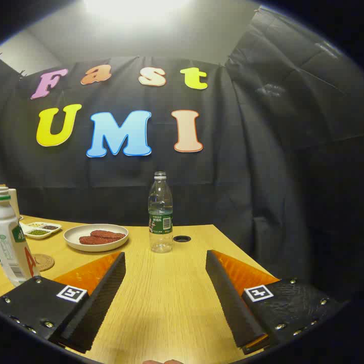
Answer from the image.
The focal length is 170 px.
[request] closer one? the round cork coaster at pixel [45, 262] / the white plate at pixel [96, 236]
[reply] That's the round cork coaster.
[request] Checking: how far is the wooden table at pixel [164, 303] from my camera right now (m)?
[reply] About 0.169 meters.
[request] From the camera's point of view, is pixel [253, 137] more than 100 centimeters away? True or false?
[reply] False.
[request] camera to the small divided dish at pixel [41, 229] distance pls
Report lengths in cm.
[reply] Maybe 38.6 centimeters.
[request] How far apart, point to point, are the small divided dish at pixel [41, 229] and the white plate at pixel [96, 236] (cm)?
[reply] Best guess: 21.8 centimeters.
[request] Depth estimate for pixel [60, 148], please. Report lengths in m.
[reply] Maybe 0.729 meters.
